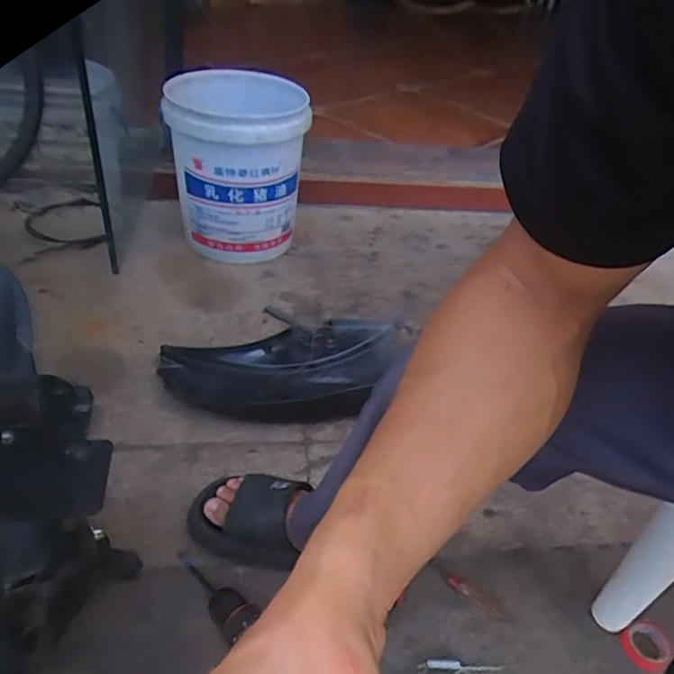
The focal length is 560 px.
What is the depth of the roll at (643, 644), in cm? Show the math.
Opposite edges: (625, 628), (664, 673)
True size ≈ 7.3 cm
Size in the image = √((664 - 625)² + (673 - 628)²) = 60 px
Distance = focal length × true size / size in the image = 560 × 7.3 / 60 = 68.1 cm
